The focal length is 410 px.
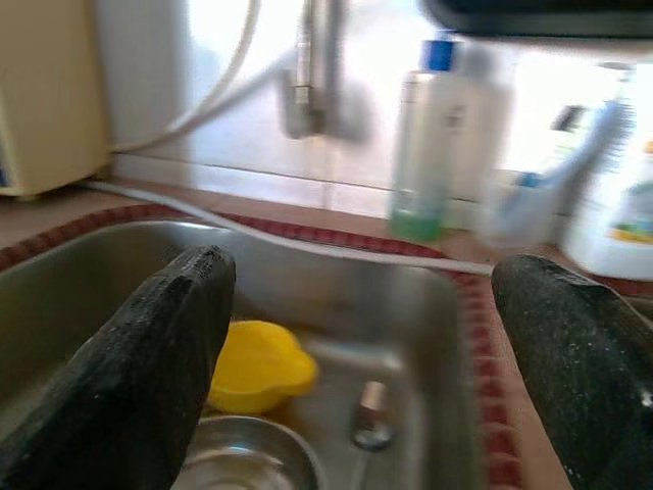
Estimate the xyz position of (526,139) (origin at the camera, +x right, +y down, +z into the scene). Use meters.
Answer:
(0.222, -0.109, 0.452)

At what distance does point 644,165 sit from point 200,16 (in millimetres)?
494

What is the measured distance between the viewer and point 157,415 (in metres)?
0.06

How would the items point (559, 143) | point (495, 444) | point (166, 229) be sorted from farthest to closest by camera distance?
1. point (166, 229)
2. point (559, 143)
3. point (495, 444)

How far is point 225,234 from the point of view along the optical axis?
470mm

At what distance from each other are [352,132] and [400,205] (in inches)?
4.45

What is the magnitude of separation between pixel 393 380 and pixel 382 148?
26.9cm

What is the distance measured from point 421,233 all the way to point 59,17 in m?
0.47

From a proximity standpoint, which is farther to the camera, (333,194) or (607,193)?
(333,194)

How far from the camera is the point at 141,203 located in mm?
505

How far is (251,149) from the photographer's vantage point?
0.53 metres

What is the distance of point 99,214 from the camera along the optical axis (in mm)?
464

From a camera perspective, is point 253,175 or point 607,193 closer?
point 607,193

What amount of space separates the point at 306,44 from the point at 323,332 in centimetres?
32.7

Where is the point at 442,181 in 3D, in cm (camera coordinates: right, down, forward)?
(12.2, -6.0, 43.5)

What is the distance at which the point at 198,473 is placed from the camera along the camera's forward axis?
1.161 ft

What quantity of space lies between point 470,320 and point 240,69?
0.39m

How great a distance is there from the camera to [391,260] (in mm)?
423

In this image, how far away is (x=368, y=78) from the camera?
46.7cm

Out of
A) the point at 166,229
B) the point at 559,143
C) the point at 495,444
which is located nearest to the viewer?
the point at 495,444

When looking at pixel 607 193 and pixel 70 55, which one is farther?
pixel 70 55

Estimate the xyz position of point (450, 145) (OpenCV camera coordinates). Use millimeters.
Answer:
(127, -95, 419)

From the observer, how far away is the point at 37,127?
1.425 feet
